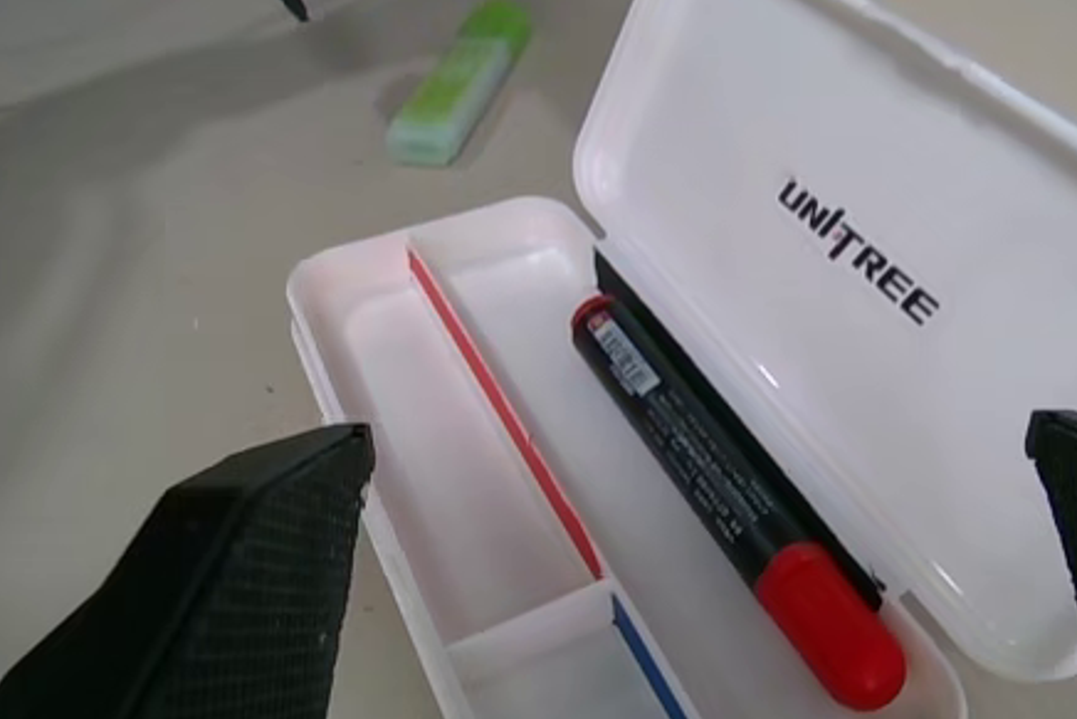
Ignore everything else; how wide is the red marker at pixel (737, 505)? ~16 millimeters
